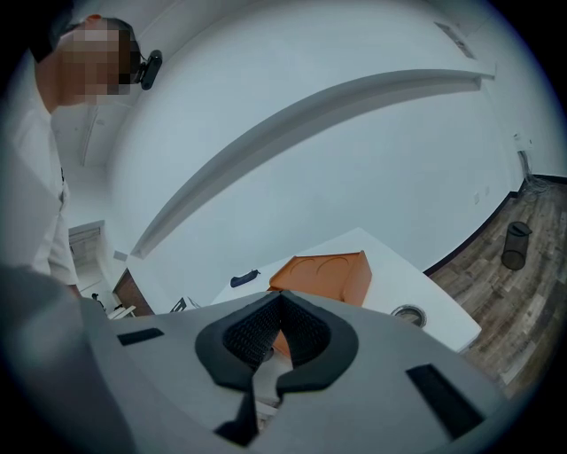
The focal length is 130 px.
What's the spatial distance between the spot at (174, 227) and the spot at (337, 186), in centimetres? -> Just about 142.4 cm.
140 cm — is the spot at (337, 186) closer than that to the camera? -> yes
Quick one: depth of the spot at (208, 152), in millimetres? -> Somewhere near 705 mm.
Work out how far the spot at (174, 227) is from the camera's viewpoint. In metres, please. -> 1.078 m.
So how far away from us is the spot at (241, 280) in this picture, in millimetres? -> 660 mm from the camera.
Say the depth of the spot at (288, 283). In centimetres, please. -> The camera is 34.6 cm from the spot at (288, 283).
